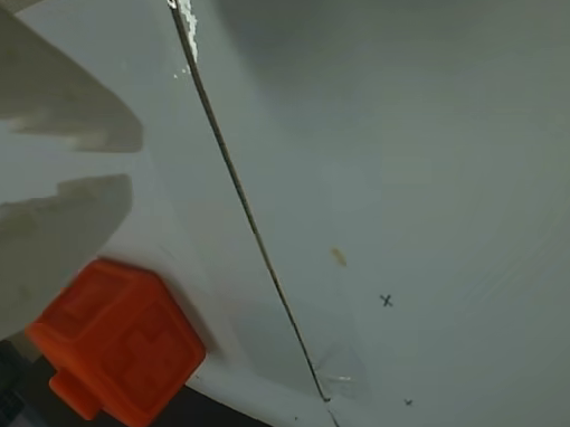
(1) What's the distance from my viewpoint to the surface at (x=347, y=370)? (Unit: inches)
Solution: 5.3
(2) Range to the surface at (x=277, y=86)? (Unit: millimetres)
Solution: 84
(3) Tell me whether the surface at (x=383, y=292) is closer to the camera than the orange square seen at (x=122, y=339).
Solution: Yes.
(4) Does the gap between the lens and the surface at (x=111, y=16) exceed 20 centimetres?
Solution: No.
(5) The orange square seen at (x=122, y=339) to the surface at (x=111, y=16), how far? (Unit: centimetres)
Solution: 9.6
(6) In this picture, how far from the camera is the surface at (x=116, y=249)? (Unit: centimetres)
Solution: 16.7
